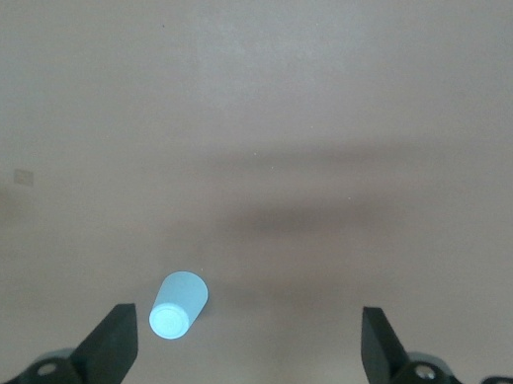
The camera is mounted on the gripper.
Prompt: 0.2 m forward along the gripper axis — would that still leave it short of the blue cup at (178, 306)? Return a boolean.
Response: True

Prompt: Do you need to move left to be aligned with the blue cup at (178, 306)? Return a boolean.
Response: True

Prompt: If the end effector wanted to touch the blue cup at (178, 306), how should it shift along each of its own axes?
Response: Left by 0.124 m / down by 0.163 m / forward by 0.347 m

